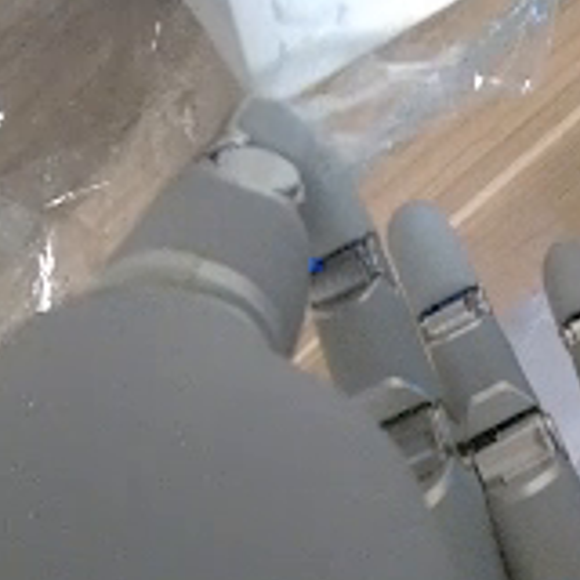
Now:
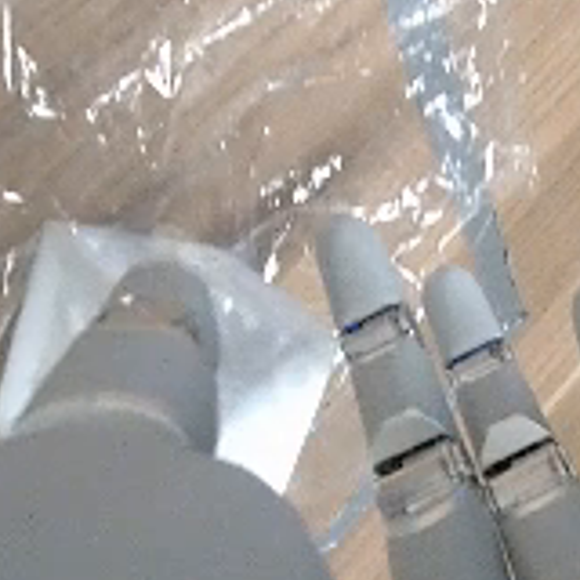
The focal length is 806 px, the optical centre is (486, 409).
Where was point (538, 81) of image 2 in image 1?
out of view
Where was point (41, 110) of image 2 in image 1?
out of view
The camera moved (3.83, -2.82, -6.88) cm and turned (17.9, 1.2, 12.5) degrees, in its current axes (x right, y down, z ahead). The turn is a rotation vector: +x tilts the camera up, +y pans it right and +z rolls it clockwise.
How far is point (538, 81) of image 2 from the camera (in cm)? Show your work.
Match in image 1: out of view, so can't triangulate
Depth by eye ≈ 35.4 cm
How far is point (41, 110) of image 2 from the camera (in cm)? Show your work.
Match in image 1: out of view, so can't triangulate
Depth by eye ≈ 19.7 cm
